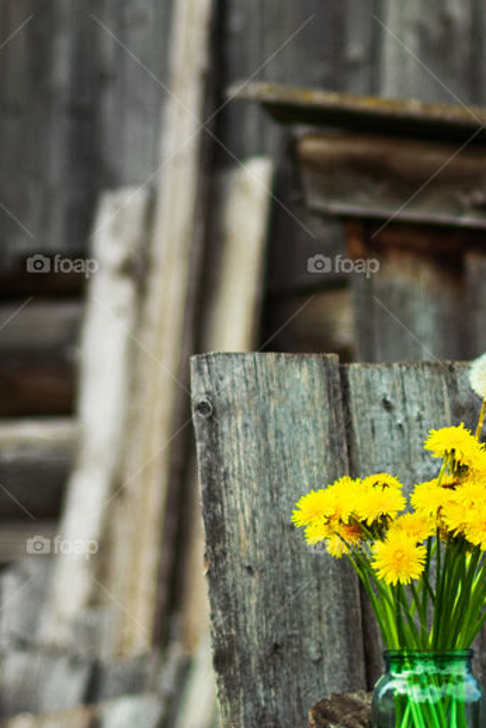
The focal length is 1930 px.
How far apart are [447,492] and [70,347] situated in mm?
4375

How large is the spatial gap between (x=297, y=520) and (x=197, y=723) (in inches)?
111

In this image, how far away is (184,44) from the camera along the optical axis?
6.28 metres

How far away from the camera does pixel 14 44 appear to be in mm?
7045

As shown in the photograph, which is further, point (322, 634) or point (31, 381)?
point (31, 381)

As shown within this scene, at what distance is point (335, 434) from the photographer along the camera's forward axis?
310 centimetres

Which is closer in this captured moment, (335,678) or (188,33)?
(335,678)

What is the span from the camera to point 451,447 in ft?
8.85

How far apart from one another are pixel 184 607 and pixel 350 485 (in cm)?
329

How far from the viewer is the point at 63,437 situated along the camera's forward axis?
696 centimetres

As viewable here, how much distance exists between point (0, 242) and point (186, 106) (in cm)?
110

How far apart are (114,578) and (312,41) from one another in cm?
180

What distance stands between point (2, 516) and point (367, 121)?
10.2ft

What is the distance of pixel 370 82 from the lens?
19.3 feet

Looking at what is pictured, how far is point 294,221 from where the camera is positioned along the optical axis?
5.97 m

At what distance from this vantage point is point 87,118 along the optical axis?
677 centimetres

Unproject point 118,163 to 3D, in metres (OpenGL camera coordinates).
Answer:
(-0.43, 0.69, -6.61)

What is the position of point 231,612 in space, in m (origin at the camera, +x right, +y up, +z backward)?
(-0.02, -0.38, -3.00)

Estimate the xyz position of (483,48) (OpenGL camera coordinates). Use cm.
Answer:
(72, 94, -570)

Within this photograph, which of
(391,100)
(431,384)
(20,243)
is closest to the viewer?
(431,384)

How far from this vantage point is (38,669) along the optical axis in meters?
5.88

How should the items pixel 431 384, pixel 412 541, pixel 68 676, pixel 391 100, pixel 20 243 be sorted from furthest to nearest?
pixel 20 243
pixel 68 676
pixel 391 100
pixel 431 384
pixel 412 541

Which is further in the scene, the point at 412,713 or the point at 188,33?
the point at 188,33
